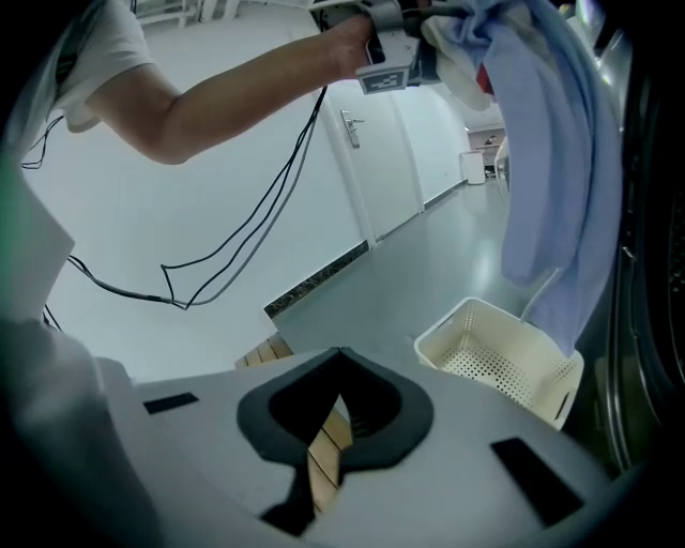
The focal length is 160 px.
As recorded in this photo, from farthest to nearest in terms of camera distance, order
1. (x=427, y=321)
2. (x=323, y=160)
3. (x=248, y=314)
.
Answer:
1. (x=323, y=160)
2. (x=248, y=314)
3. (x=427, y=321)

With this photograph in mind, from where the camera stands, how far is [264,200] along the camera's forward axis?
814 millimetres

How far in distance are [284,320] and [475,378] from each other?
36.02 inches

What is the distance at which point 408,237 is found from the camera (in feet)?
4.412

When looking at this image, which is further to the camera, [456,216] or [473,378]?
[456,216]

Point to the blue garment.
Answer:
[546, 161]

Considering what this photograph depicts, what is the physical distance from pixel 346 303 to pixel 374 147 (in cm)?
138.1

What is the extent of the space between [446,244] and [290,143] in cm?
124.6

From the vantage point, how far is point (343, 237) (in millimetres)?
1196

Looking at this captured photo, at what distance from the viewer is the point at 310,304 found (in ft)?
3.126

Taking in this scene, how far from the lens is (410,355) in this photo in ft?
1.604

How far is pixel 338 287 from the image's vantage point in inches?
40.24

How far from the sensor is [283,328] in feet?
2.743

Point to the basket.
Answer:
(503, 360)

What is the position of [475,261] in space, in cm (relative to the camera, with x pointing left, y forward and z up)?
(-75.7, 77.1, 5.0)

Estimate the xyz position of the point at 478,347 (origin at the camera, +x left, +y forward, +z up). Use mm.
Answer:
(-423, 387, -241)

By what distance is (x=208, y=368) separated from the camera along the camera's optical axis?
28.05 inches

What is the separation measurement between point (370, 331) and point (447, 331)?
1.047ft

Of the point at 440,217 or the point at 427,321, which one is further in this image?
the point at 440,217
